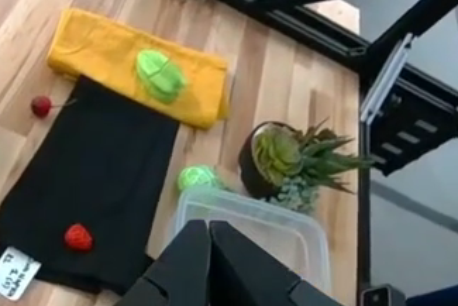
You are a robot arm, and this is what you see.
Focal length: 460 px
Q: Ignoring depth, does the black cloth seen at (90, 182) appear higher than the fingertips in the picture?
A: yes
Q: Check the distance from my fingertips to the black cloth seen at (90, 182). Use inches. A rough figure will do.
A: ~16 inches
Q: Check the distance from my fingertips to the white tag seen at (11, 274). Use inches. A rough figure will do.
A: ~15 inches
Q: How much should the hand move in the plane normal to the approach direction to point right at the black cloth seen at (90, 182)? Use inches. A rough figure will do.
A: 4 inches to the left and 5 inches down
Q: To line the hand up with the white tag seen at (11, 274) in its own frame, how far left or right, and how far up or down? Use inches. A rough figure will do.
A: 7 inches to the left and 8 inches down
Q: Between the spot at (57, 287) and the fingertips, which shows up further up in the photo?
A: the fingertips
